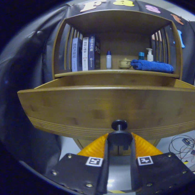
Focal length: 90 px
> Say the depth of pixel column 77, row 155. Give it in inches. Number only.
2.8
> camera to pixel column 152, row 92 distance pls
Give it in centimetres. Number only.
10.9
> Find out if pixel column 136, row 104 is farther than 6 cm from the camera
yep
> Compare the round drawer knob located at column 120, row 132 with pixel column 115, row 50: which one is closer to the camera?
round drawer knob located at column 120, row 132
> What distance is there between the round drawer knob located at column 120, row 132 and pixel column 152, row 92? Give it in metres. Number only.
0.080
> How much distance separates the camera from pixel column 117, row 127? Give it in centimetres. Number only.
12.7
